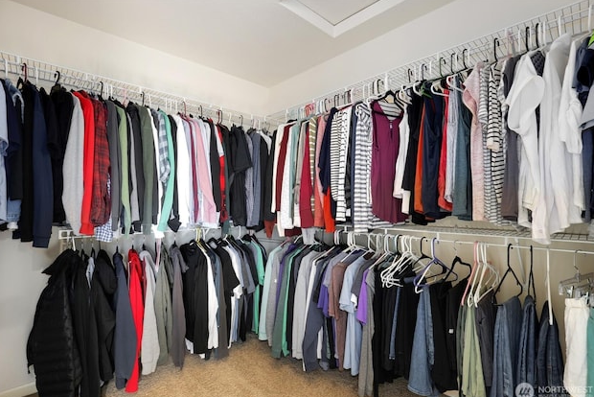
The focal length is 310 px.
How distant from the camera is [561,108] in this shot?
1.18 m

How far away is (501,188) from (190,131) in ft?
6.50

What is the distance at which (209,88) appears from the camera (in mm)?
3068

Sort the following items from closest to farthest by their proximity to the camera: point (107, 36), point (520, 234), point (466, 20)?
1. point (520, 234)
2. point (466, 20)
3. point (107, 36)

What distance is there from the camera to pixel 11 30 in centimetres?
202

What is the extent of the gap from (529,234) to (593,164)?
564 mm

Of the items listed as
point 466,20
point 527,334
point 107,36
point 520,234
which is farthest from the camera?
point 107,36

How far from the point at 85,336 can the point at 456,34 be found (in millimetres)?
3037

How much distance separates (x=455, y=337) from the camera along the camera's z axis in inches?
62.6

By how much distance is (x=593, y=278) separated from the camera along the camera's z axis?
4.77 feet

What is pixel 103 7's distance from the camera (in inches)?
82.6

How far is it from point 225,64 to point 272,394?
2.84 metres

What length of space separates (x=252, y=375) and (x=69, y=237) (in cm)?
159

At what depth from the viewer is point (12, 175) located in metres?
1.51

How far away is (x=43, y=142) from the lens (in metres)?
1.61

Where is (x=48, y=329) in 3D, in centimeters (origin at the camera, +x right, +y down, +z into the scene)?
(-140, 74, 172)

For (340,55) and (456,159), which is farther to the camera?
(340,55)

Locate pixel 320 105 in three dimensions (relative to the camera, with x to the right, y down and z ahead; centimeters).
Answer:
(18, -71, 236)

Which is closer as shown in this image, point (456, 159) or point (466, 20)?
point (456, 159)

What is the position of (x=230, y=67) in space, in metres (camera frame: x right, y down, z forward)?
(-0.66, -1.30, 3.07)

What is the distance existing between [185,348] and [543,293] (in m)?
2.41

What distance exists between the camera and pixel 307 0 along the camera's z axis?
85.0 inches
